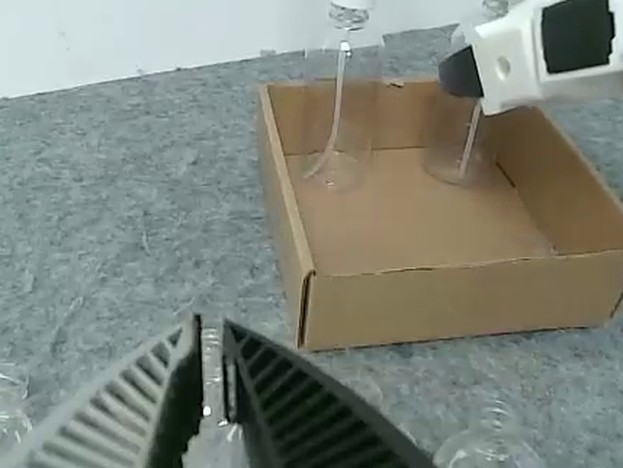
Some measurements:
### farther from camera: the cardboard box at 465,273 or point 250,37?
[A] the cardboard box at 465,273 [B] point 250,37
B

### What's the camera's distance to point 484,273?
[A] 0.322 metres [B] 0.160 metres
A

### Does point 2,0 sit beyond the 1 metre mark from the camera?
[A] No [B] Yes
A

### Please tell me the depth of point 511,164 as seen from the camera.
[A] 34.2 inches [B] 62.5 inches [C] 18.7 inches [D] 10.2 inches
C

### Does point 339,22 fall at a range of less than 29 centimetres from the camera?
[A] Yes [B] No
B

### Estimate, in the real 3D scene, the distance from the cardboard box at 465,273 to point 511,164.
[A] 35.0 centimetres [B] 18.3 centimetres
B

